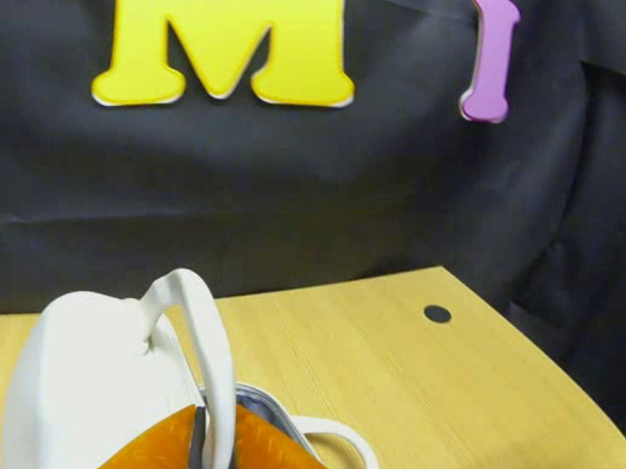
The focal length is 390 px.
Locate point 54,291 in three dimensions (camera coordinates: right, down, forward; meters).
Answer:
(-0.374, 0.096, 0.461)

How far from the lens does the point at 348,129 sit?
537 mm

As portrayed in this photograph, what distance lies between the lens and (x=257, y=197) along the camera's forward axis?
52.9cm

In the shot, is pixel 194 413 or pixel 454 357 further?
pixel 454 357

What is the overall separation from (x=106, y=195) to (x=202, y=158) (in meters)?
0.139

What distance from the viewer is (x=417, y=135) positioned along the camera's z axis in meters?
0.592

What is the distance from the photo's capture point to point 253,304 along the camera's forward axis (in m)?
0.589

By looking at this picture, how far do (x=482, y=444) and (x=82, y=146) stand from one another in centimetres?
67.4

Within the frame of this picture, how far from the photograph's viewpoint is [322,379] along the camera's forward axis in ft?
1.547

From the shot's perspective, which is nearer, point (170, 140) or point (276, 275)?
point (170, 140)

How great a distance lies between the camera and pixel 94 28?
1.111 ft

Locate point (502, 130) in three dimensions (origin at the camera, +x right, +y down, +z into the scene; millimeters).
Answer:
(386, -228, 666)

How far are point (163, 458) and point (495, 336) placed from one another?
647 mm

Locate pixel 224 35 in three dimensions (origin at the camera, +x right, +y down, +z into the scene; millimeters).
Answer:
(-94, -284, 409)

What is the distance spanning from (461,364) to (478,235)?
13.48 inches

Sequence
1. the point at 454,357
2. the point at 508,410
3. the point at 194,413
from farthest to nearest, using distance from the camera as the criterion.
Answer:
1. the point at 454,357
2. the point at 508,410
3. the point at 194,413

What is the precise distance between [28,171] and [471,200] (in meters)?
0.747

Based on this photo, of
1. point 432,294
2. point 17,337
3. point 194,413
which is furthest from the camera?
point 432,294

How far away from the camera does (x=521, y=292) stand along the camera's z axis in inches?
35.42

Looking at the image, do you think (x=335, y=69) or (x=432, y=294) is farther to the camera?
(x=432, y=294)

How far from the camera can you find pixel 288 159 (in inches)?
20.50

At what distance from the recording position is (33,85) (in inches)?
13.16
